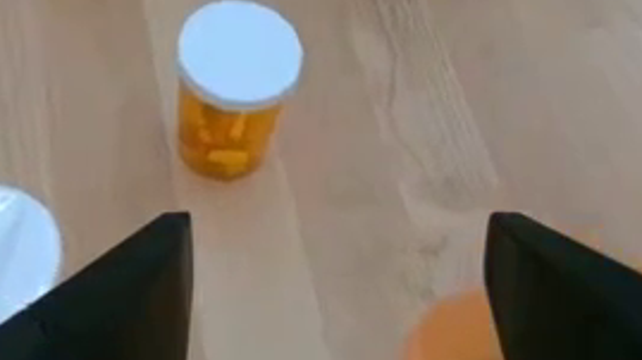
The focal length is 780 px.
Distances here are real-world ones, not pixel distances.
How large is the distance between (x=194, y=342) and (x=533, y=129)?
0.598 ft

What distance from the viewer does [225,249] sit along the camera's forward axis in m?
0.30

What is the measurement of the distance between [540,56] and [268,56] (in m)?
0.17

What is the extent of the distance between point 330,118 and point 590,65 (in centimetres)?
14.0

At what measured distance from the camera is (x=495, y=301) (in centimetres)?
10.7

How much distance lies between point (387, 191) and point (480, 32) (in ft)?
0.35

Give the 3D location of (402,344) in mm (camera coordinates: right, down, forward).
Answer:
(30, 61, 302)

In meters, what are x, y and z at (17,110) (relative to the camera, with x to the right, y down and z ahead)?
(-0.126, -0.029, 0.312)

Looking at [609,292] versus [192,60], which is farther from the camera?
[192,60]

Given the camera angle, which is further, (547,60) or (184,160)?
(547,60)

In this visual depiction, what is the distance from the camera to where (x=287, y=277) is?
0.30 meters

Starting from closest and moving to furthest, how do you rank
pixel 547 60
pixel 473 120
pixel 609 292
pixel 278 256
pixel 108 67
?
pixel 609 292
pixel 278 256
pixel 108 67
pixel 473 120
pixel 547 60

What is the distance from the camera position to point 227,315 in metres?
0.29

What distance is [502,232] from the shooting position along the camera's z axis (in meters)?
0.10

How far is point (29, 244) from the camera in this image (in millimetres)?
222

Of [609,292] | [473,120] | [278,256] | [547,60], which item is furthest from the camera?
[547,60]

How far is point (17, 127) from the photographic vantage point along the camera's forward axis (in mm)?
308

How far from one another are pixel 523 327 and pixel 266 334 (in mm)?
204

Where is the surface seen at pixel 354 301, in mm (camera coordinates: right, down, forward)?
(12, 46, 306)

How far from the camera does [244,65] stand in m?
0.27

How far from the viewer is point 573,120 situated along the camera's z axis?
14.56 inches

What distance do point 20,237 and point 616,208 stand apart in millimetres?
252

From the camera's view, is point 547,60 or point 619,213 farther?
point 547,60
